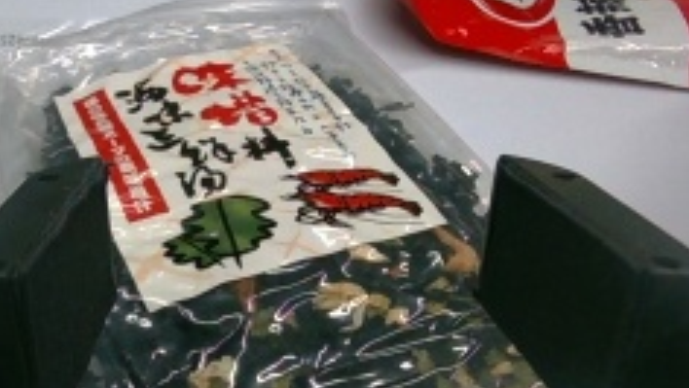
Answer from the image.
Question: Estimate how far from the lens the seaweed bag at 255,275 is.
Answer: 6.8 inches.

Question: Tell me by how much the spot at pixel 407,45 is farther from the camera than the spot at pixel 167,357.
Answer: 6.7 inches.

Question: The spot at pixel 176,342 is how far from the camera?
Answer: 6.2 inches.

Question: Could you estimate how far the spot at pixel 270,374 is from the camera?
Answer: 6.1 inches.

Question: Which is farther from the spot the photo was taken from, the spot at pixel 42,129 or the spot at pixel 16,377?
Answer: The spot at pixel 42,129.

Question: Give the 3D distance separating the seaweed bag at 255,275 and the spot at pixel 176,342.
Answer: 1.1 inches.

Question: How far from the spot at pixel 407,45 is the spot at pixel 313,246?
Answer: 6.6 inches.

